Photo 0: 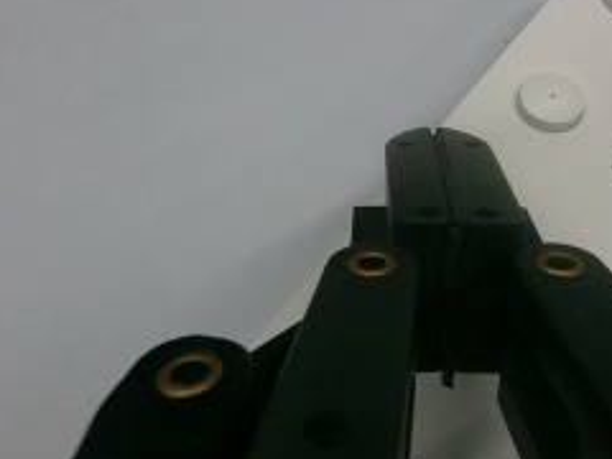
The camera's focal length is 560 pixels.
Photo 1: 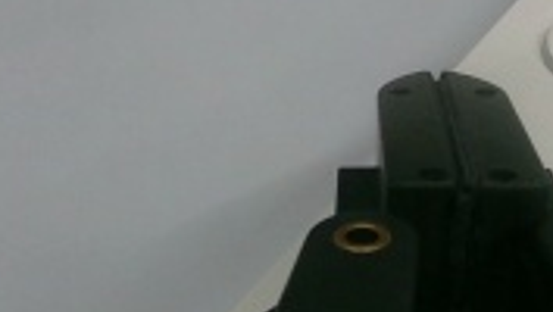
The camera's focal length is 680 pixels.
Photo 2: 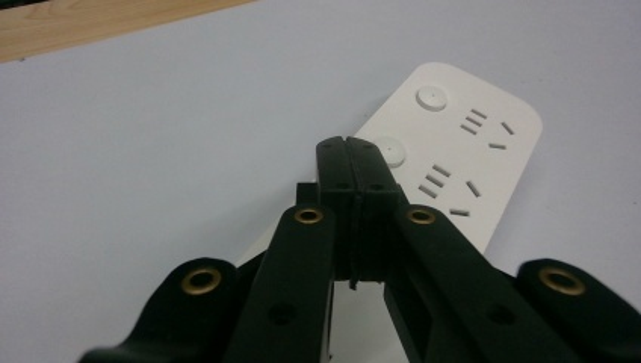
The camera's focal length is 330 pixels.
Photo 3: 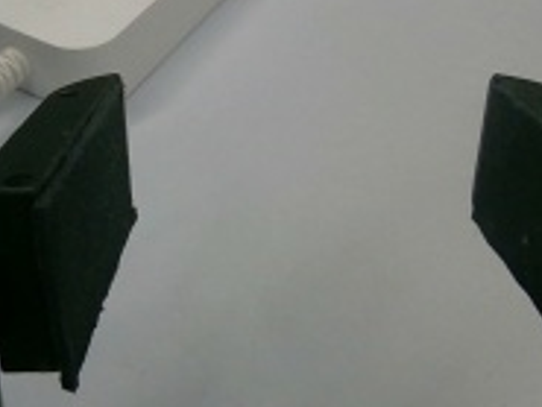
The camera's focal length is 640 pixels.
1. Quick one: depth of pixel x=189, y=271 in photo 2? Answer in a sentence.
In camera coordinates, pixel x=189, y=271 in photo 2 has a depth of 6.3 cm.
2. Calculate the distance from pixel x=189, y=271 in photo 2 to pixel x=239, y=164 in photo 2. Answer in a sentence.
The direct distance between pixel x=189, y=271 in photo 2 and pixel x=239, y=164 in photo 2 works out to 11.1 cm.
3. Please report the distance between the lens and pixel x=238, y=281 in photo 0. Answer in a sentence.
Pixel x=238, y=281 in photo 0 has a depth from the camera of 14.4 cm.
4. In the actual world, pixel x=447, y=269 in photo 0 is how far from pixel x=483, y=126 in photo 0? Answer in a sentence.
A string stretched from pixel x=447, y=269 in photo 0 to pixel x=483, y=126 in photo 0 would measure 4.9 cm.
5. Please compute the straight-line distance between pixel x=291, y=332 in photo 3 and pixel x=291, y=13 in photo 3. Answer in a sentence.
The straight-line distance between pixel x=291, y=332 in photo 3 and pixel x=291, y=13 in photo 3 is 15.5 cm.
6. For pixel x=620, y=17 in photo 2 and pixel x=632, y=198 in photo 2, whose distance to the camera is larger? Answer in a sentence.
Of the pair pixel x=620, y=17 in photo 2 and pixel x=632, y=198 in photo 2, the one farther out is pixel x=620, y=17 in photo 2.
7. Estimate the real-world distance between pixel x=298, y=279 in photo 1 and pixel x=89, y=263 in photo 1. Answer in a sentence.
The real-world distance between pixel x=298, y=279 in photo 1 and pixel x=89, y=263 in photo 1 is approximately 8.7 cm.
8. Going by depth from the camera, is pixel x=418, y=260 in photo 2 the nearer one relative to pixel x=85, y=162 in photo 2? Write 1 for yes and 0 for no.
1
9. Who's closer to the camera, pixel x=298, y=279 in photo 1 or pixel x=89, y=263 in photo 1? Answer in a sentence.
Depth-wise, of pixel x=298, y=279 in photo 1 and pixel x=89, y=263 in photo 1, the nearer is pixel x=298, y=279 in photo 1.
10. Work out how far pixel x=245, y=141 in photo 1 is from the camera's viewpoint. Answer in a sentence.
Relative to the camera, pixel x=245, y=141 in photo 1 sits at a depth of 15.6 cm.
